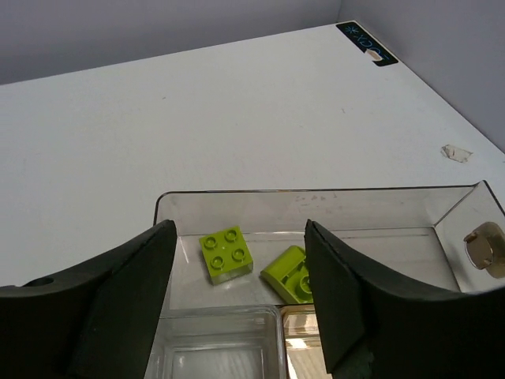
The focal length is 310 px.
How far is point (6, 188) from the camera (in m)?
0.270
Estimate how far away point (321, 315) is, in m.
0.116
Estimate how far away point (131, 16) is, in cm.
38.1
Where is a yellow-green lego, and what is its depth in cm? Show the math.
Pixel: (226, 256)
Edge pixels: (218, 231), (234, 277)
Apparent size = √((234 - 218)² + (277 - 231)²) = 49 px
Physical size ≈ 3.6 cm
Distance = focal length × physical size / apparent size = 310 × 3.6 / 49 = 22.8 cm
